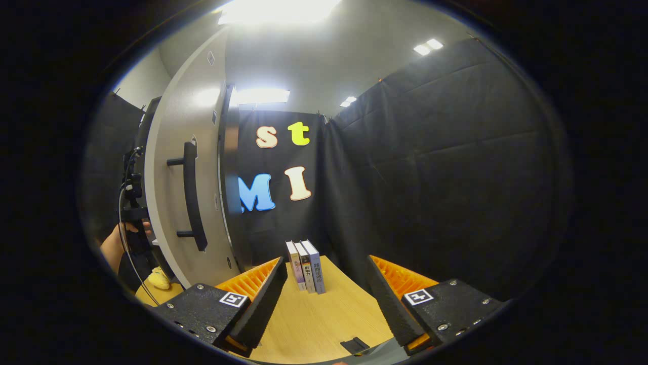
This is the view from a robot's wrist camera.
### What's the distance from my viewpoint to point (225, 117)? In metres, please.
0.40 m

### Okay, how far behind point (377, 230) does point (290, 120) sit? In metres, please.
0.43 m

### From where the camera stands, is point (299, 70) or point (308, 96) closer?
point (299, 70)

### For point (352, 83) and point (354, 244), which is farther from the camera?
point (352, 83)

